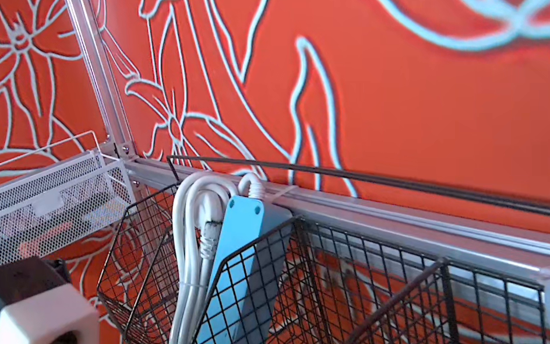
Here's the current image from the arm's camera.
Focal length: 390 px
Determine whether the spot at pixel x=151, y=181 or the blue power strip near x=240, y=301 is closer to the camera.
A: the blue power strip near x=240, y=301
B: the spot at pixel x=151, y=181
A

Range to the spot at pixel x=303, y=221?
A: 13in
B: 24in
A

Depth to the spot at pixel x=55, y=156, please.
A: 25in
B: 41in
A

Can you estimate how far the blue power strip near x=240, y=301 is from the spot at pixel x=17, y=251?
A: 34in
B: 16in
C: 7in
B

How far off is the spot at pixel x=434, y=281 from whoever took this picture?
A: 19in
B: 42in
C: 4in
D: 9in
D

